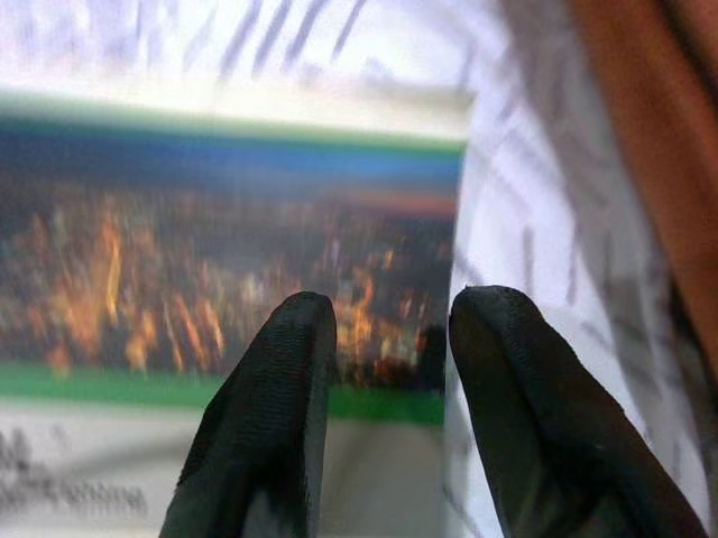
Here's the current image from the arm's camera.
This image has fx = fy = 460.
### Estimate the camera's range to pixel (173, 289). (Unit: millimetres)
121 mm

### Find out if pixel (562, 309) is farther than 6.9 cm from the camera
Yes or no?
yes

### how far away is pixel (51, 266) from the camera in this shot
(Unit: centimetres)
11.9 cm

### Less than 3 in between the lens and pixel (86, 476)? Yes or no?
no

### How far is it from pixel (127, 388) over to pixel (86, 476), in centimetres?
2.2 cm

